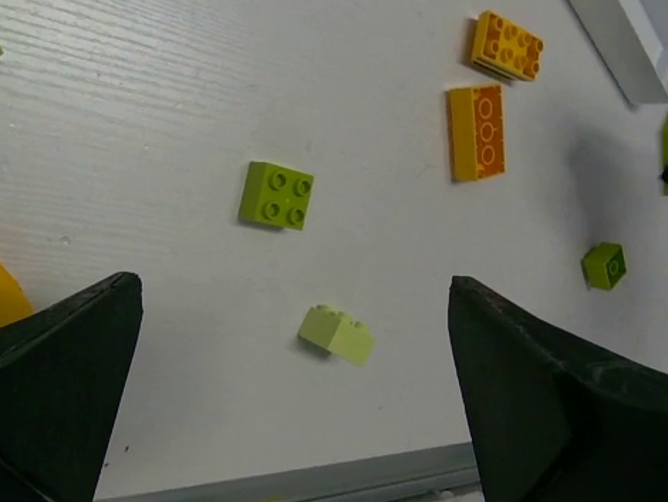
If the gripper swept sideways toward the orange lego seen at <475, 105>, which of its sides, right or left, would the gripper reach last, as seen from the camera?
Right.
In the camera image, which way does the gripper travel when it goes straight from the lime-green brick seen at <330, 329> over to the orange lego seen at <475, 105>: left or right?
Right.
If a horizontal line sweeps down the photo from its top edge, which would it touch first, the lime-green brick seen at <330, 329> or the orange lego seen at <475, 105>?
The orange lego.
